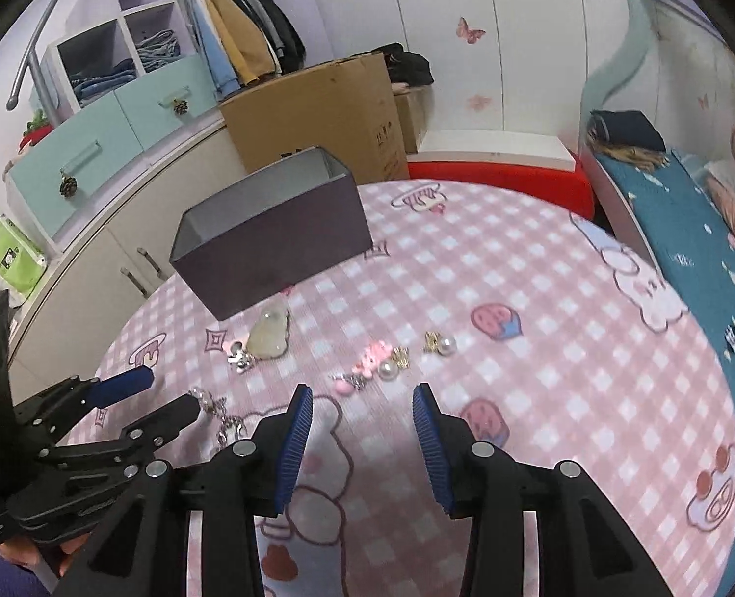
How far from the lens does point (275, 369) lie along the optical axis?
0.611ft

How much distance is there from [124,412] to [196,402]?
12.1 cm

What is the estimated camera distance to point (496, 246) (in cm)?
21.4

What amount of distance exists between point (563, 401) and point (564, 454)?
3.0 centimetres

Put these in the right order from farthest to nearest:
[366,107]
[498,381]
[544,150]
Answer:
1. [544,150]
2. [366,107]
3. [498,381]

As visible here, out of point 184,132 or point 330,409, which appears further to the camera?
point 184,132

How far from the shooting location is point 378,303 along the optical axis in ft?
0.67

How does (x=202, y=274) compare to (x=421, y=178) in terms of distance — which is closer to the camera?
(x=202, y=274)

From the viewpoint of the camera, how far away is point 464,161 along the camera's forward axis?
106.8cm

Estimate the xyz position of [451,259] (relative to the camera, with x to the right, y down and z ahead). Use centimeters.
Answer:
(6.1, -2.9, 21.5)

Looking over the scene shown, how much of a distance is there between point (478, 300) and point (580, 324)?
2.75 inches

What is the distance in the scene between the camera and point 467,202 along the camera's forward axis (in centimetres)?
25.9

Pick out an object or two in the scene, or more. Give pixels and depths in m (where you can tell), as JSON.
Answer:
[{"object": "teal sheet", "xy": [695, 232]}, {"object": "pink charms", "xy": [372, 365], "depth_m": 0.173}, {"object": "red stool", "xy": [499, 176], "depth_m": 1.019}, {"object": "pearl earring", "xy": [443, 344], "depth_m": 0.165}]

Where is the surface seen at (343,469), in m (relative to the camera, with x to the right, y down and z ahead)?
(-0.012, 0.085, 0.135)

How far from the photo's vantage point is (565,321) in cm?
15.9

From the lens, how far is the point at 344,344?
7.35 inches

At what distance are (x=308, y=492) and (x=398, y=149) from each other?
1.03 m

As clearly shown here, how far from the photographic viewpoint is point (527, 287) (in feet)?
0.60
